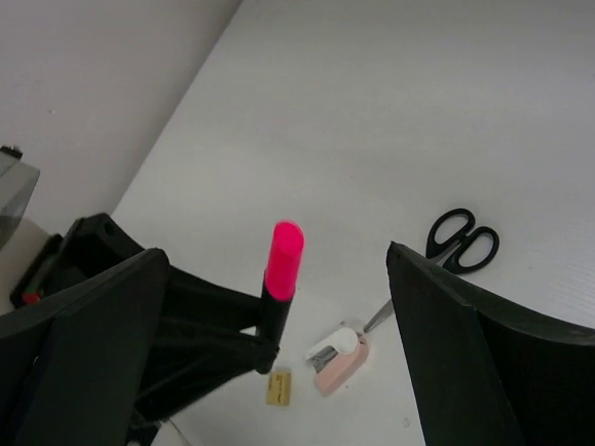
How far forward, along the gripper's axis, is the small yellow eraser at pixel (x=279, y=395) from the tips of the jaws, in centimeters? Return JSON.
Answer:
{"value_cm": 3.4}
